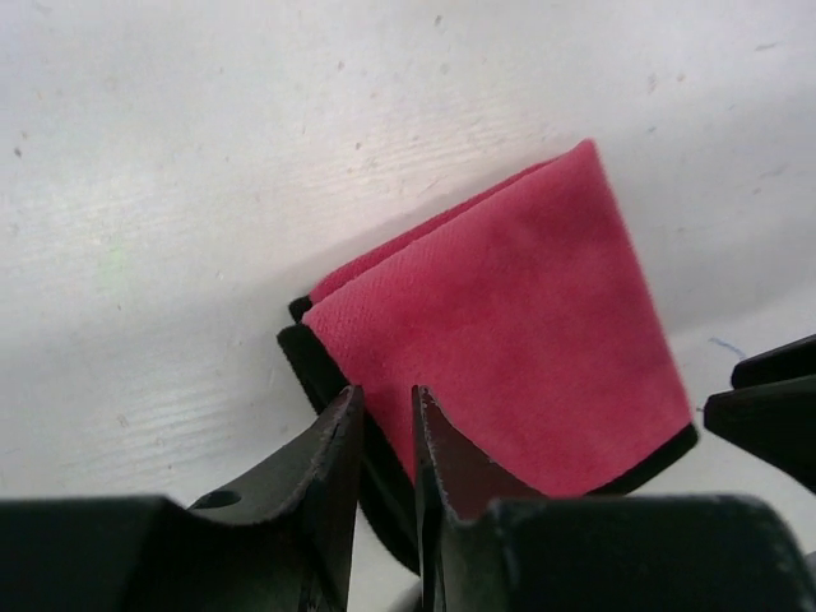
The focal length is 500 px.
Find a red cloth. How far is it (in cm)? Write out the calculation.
Pixel: (508, 305)
Opposite edges: (378, 424), (644, 286)
Size in pixels = √((644 − 378)² + (424 − 286)²) = 300 px
Real size ≈ 12.8 cm
Distance from the camera = focal length × real size ÷ size in pixels = 500 × 12.8 ÷ 300 = 21.3 cm
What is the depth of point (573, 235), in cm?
20.5
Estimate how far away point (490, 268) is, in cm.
19.5
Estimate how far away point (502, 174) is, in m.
0.21
